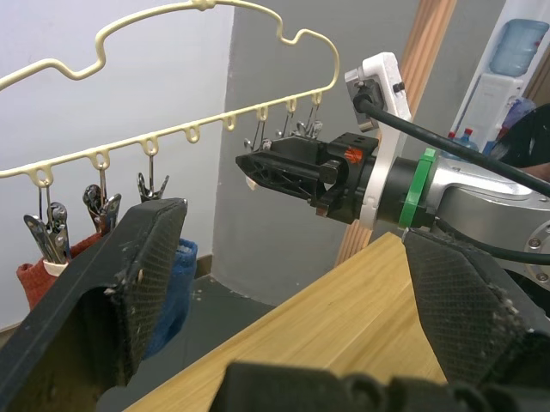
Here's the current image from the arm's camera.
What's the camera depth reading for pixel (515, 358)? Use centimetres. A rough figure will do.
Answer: 6 cm
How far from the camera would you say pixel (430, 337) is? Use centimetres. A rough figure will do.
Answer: 9 cm
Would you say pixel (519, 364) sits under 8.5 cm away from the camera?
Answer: Yes
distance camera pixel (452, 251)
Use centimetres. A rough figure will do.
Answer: 8 cm
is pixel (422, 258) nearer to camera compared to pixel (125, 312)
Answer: No
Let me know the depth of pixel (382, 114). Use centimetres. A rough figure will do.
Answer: 21 cm
